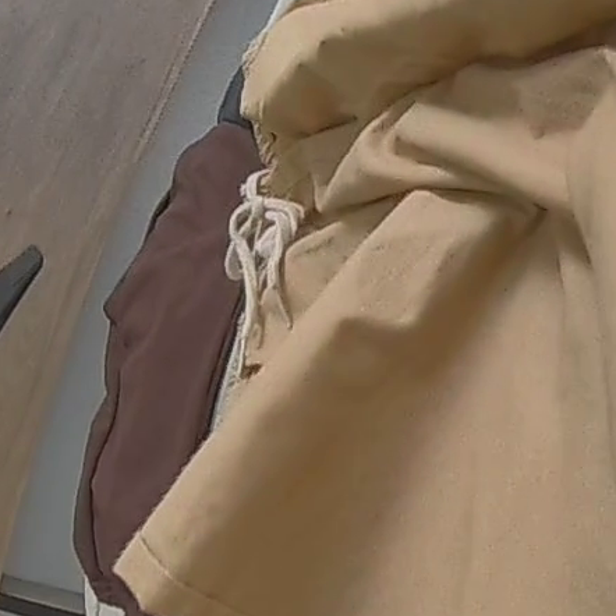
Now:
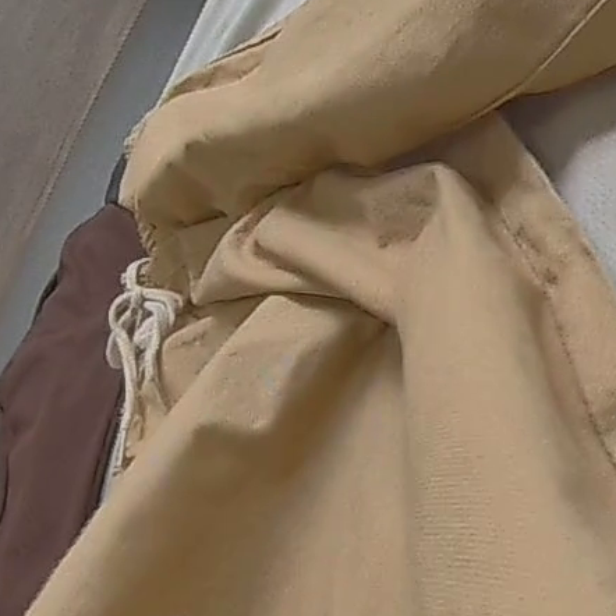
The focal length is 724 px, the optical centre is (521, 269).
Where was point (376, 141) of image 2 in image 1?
[532, 28]
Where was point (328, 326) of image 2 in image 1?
[477, 220]
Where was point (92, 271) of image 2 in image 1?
[206, 187]
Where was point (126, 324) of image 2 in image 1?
[246, 233]
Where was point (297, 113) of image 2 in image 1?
[443, 3]
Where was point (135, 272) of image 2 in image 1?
[256, 183]
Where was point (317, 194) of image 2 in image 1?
[461, 88]
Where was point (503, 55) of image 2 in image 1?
out of view
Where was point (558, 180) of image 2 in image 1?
out of view
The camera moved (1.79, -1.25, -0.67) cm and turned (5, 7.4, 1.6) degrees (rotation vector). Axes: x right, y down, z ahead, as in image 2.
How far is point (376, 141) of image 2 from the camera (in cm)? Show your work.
Match in image 1: (532, 28)
Lens distortion: too large to triangulate
Depth by eye ≈ 21.3 cm
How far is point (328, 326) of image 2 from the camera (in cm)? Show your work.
Match in image 1: (477, 220)
Lens distortion: small
Without the rotation = (477, 220) rotated by (-5, -7.4, -1.6) degrees = (382, 286)
Shift in x = 382 - 328 = 54 px
Pixels from centre = 382 - 521 = -139 px
Depth = (focal length * move right - pixels from centre * move ahead) / shift = (724 * 1.79 - (-139) * (-0.67)) / 54 = (1295.96 - 93.13) / 54 = 1202.83 / 54 = 22.3 cm
